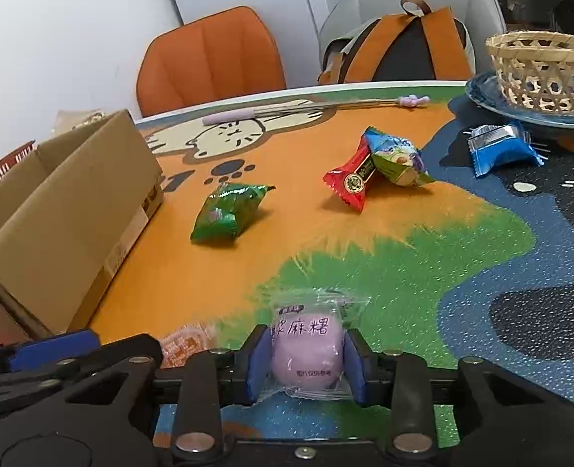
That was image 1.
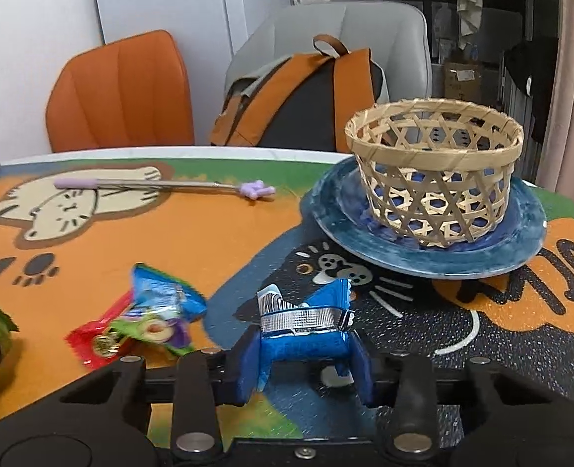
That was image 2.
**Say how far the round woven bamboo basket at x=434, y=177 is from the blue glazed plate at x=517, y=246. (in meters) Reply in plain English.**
Just about 0.070m.

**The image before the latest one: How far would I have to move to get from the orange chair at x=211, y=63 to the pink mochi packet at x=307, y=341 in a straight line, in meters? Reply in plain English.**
Looks like 1.143m.

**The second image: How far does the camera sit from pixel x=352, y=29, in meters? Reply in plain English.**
0.664m or so.

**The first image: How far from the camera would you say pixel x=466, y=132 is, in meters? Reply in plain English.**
Looks like 0.306m.

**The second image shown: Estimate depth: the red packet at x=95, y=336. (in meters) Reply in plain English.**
The camera is 0.180m from the red packet at x=95, y=336.

